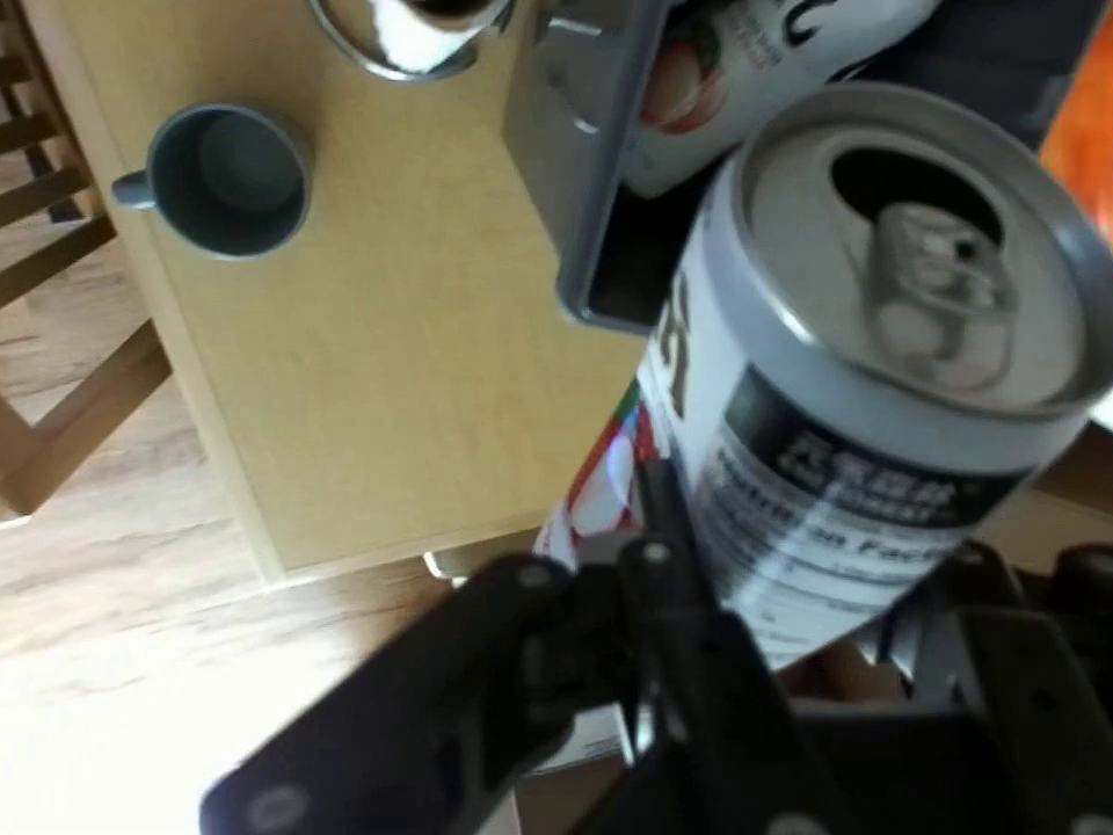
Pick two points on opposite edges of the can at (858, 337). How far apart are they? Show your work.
Physical span ≈ 6.7 cm
Opposite edges: (684, 491), (1045, 173)
Span in the image = √((1045 - 684)² + (491 - 173)²) = 481 px
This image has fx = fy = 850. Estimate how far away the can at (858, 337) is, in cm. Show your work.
Distance from the camera = focal length · physical span / span in the image = 850 · 6.7 / 481 = 11.8 cm
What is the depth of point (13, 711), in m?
1.79
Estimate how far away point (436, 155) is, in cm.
59.4
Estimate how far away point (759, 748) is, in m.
0.08
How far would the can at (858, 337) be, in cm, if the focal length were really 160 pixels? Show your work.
Distance from the camera = focal length · physical span / span in the image = 160 · 6.7 / 481 = 2.2 cm
